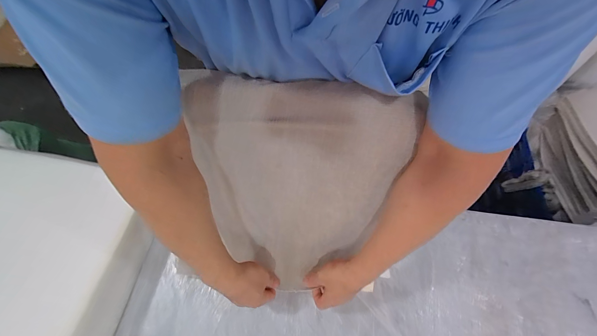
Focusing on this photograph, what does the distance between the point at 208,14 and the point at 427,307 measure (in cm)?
65.3

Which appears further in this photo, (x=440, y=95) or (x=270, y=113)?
(x=270, y=113)

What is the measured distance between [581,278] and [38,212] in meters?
1.430

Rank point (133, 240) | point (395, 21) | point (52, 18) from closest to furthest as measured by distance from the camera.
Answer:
point (52, 18)
point (395, 21)
point (133, 240)

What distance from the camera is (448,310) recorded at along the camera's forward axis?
1.804ft

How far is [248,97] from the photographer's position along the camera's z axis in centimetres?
34.2

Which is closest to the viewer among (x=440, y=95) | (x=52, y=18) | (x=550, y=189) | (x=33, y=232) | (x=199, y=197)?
(x=52, y=18)

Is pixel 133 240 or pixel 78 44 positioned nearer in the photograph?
pixel 78 44

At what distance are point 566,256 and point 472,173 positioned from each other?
56.2cm

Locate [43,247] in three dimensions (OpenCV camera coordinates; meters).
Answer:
(-0.780, 0.244, 0.780)

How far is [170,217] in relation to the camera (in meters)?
0.301

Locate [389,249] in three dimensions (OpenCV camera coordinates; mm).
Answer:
(129, 115, 359)

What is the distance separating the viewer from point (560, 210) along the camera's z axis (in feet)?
2.998

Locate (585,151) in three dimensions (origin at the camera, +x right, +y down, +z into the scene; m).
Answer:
(0.949, -0.054, 0.842)

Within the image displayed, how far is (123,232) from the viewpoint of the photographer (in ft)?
1.730

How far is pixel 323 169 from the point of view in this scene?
0.401 m

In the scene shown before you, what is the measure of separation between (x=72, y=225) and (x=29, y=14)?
0.953m

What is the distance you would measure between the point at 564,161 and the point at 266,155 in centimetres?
114.2

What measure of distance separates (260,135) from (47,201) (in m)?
0.843

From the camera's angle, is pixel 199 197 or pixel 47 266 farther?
pixel 47 266

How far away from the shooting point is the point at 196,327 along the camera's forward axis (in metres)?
0.541

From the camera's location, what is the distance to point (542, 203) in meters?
0.952

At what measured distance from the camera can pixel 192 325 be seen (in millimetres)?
543
